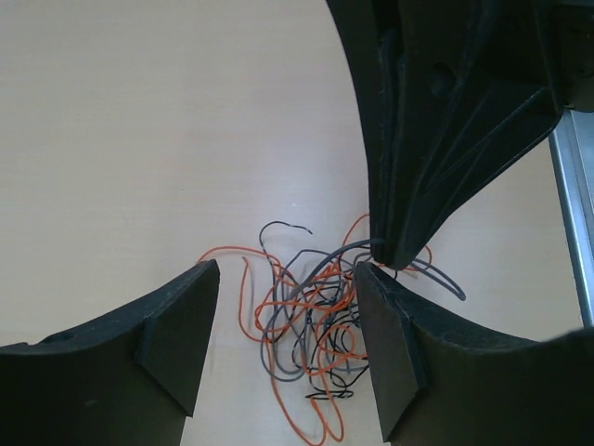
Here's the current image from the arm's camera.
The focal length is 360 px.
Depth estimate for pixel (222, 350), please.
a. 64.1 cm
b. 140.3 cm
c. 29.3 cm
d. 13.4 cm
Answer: c
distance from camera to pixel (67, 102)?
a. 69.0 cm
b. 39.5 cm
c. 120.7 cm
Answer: b
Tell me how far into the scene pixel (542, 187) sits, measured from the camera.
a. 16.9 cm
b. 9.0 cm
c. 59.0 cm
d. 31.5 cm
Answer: d
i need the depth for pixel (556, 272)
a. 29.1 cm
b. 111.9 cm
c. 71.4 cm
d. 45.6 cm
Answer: a
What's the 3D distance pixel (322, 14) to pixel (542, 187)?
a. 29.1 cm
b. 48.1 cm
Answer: a
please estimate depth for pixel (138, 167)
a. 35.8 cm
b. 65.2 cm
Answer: a
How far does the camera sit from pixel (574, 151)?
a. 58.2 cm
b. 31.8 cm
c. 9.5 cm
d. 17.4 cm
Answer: b
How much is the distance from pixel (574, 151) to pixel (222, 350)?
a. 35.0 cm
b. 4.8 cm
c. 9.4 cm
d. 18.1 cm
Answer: a
